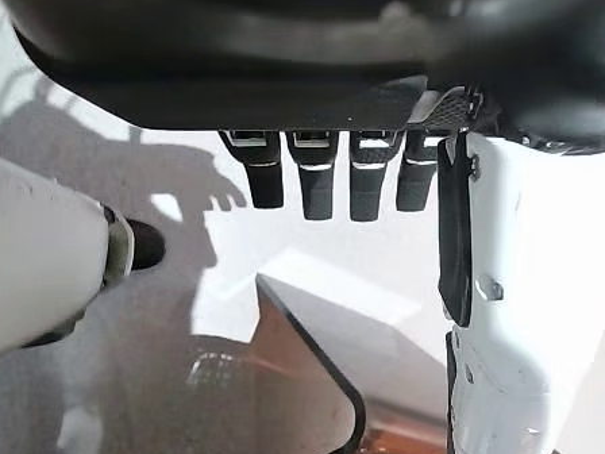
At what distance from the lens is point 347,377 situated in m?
0.340

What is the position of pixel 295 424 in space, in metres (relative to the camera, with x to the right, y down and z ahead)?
(-0.011, 0.296, 0.646)

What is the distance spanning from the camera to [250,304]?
61.7 cm

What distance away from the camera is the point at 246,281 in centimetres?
61.4

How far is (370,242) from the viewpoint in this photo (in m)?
0.679

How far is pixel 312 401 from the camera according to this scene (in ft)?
2.150

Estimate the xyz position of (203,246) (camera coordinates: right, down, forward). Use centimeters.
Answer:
(-13.0, 2.6, 59.2)

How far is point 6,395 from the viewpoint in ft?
1.735

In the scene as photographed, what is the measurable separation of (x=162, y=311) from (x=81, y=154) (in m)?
0.210

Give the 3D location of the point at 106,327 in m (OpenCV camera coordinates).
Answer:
(-0.240, 0.124, 0.559)

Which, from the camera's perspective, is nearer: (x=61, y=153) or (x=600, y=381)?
(x=61, y=153)

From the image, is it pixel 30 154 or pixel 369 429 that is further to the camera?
pixel 30 154

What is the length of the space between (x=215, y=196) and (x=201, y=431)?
320mm

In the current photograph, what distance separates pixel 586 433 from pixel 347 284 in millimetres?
701

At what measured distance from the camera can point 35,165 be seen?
0.528 metres

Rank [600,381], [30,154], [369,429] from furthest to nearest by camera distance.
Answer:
[600,381] > [30,154] > [369,429]

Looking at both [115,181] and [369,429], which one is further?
[115,181]

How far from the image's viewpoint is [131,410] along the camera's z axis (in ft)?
1.869

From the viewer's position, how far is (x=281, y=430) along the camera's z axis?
2.098 ft

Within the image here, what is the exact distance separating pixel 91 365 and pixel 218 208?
245 millimetres

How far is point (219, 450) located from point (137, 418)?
0.121 m

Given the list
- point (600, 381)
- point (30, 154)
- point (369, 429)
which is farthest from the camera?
point (600, 381)

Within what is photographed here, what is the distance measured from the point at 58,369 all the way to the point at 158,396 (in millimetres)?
120
